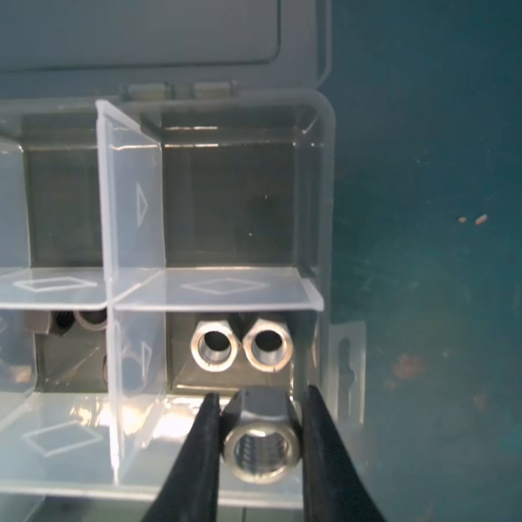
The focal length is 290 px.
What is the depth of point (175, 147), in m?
0.146
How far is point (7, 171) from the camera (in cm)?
14.3
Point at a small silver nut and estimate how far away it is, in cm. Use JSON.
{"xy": [268, 341], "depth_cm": 14.7}
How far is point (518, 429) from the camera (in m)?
0.153
